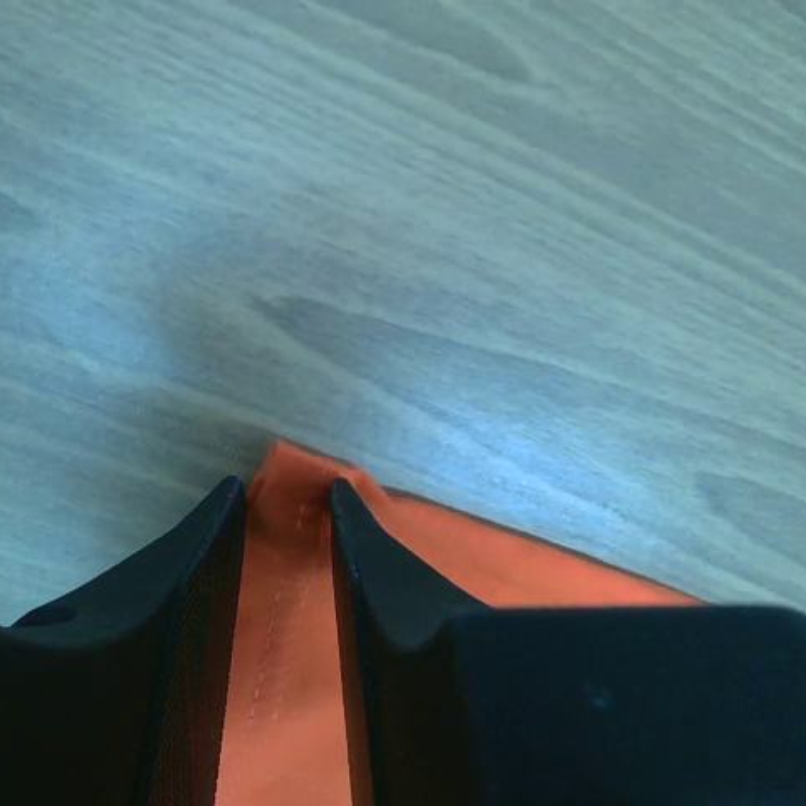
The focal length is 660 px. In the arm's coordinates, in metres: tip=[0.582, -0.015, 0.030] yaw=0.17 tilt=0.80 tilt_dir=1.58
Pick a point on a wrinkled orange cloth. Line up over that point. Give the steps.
Wrinkled orange cloth: at (282, 751)
Going straight down, the gripper lands at: (281, 490)
Offset right in the picture: about 0.000 m
Offset up in the picture: about -0.067 m
Picture right, in the arm's axes = (cos(yaw), sin(yaw)) = (cos(0.17), sin(0.17)) = (0.986, 0.169)
Picture up, in the arm's axes = (-sin(yaw), cos(yaw)) = (-0.169, 0.986)
Move = offset right * picture right + offset up * picture up = 0.000 * (0.986, 0.169) + (-0.067) * (-0.169, 0.986) = (0.011, -0.066) m
Target = tip + move = (0.582, -0.015) + (0.011, -0.066) = (0.593, -0.081) m
Length of the move = sqrt(0.011^2 + (-0.066)^2) = 0.067 m
Lined up before the move (within 0.02 m)? 0.067 >= 0.02, so no
